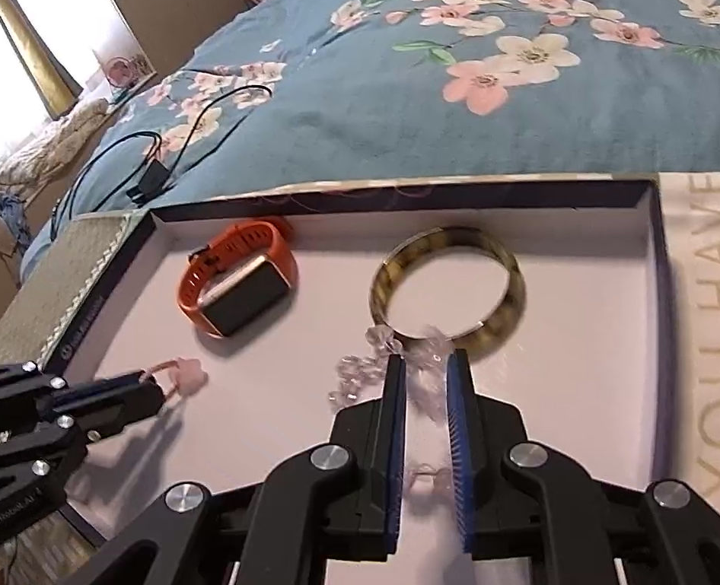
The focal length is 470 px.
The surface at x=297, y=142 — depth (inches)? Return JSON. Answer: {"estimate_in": 18.0}
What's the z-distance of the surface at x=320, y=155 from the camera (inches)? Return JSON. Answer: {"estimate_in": 17.3}
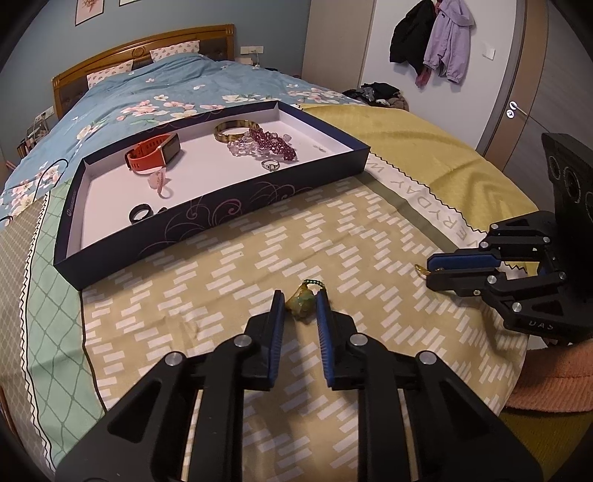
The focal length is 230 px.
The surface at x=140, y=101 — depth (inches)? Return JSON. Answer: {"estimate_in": 22.3}
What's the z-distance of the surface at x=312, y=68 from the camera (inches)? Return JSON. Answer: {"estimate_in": 79.7}
